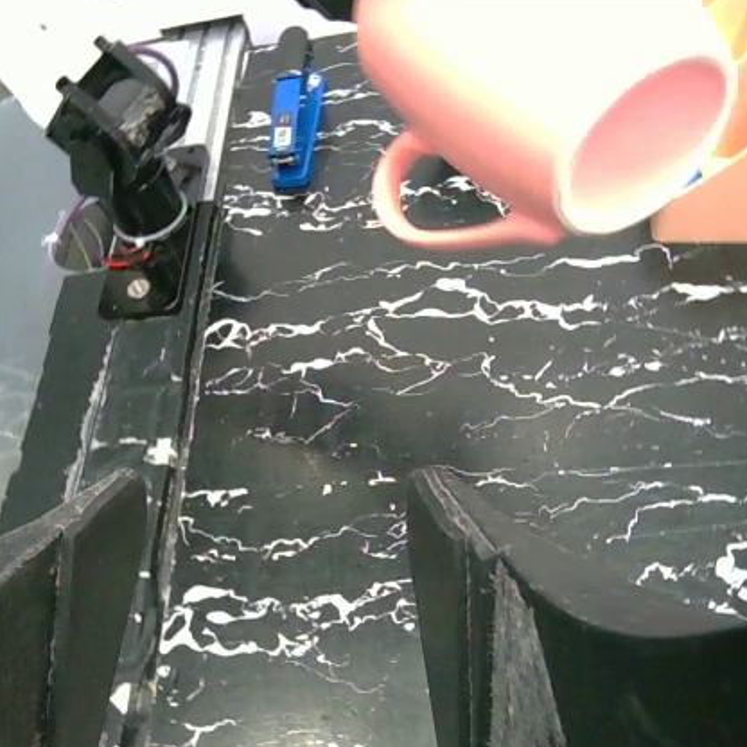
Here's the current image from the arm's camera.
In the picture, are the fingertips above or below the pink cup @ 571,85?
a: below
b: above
a
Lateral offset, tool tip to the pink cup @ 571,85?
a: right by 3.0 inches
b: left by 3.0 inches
a
